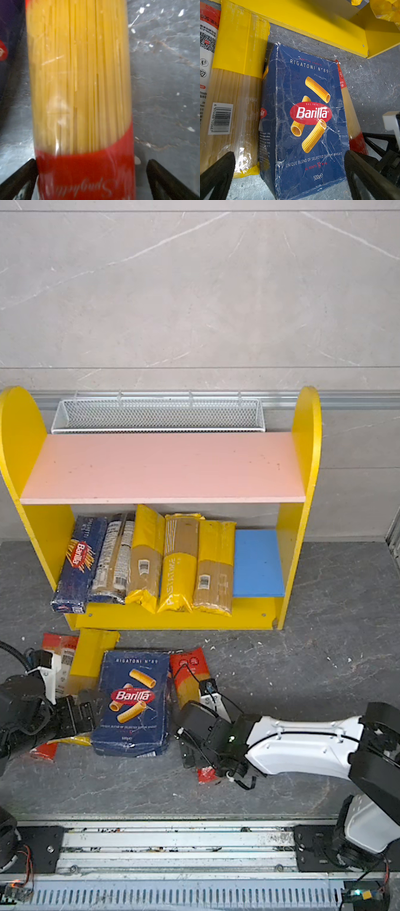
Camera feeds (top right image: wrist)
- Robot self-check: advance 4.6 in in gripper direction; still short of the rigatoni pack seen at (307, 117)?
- nope
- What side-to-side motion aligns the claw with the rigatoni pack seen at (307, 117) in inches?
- 1.1 in right
